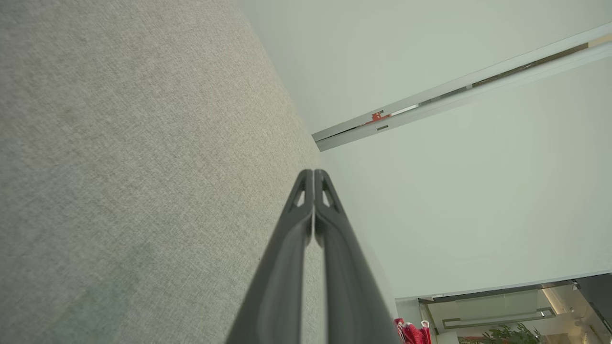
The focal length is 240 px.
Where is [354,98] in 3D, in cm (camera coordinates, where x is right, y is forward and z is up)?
(14.4, 70.9, 20.0)

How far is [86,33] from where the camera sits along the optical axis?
0.139 metres

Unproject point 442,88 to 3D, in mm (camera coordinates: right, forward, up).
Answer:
(381, 650, 215)

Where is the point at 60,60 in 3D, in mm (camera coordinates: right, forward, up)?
(-139, 122, 58)

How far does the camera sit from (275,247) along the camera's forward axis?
0.064 m

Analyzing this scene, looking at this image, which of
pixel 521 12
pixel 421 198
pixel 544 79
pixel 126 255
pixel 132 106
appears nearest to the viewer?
pixel 126 255

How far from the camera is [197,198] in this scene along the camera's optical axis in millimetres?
177

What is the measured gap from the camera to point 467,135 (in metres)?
0.708

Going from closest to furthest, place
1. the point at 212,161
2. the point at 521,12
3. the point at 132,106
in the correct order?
1. the point at 132,106
2. the point at 212,161
3. the point at 521,12

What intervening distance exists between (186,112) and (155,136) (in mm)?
38

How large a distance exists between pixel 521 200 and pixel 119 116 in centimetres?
109.3

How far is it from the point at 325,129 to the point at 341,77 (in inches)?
6.91

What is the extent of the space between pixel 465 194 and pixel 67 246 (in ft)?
3.247

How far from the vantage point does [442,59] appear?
611 millimetres

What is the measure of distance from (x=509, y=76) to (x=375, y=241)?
754 mm

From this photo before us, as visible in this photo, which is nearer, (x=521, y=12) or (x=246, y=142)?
(x=246, y=142)

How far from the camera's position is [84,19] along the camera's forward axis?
139 mm

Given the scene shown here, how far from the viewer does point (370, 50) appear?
24.78 inches

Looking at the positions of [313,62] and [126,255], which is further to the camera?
[313,62]

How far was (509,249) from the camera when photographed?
0.912m

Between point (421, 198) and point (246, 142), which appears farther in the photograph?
point (421, 198)

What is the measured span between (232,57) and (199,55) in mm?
58

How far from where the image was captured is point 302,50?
2.164ft
